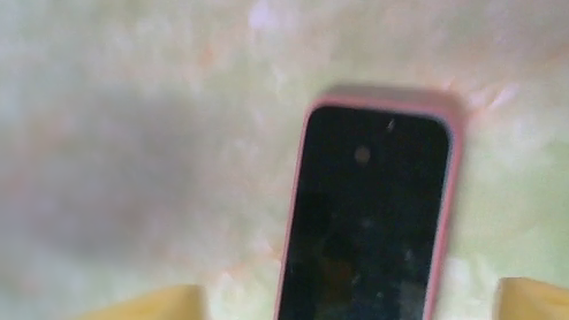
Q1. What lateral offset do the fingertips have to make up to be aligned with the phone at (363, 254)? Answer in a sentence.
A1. Laterally, the phone at (363, 254) lies away from the gripper tips by 0.7 cm right.

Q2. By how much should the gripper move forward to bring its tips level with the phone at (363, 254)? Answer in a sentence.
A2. Measured along the approach axis, the fingertips are short of the phone at (363, 254) by 8.9 cm.

